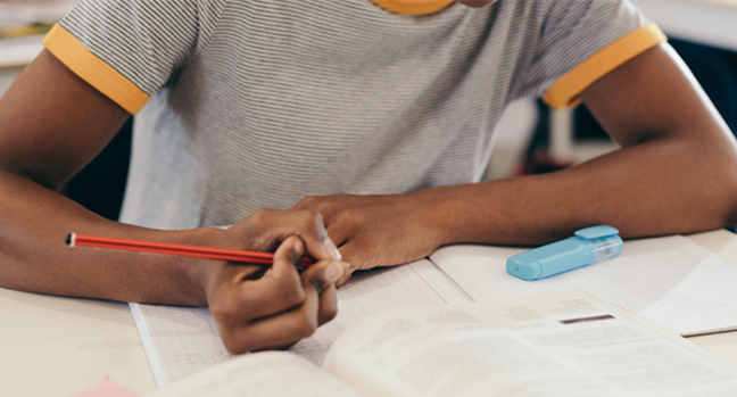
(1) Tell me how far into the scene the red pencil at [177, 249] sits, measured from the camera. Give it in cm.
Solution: 51.8
